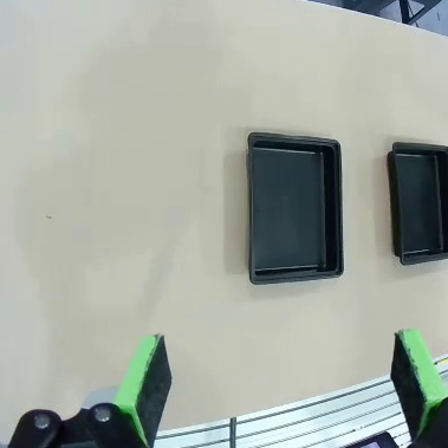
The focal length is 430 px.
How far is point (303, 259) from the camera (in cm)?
58.7
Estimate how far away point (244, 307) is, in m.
0.55
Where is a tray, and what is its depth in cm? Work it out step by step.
Location: (294, 170)
Opposite edges: (293, 138), (296, 281)
Span in pixels = √((296 − 293)² + (281 − 138)²) = 143 px
True span ≈ 18.9 cm
Distance from the camera = focal length × true span / span in pixels = 430 × 18.9 / 143 = 56.8 cm
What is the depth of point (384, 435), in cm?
80.6
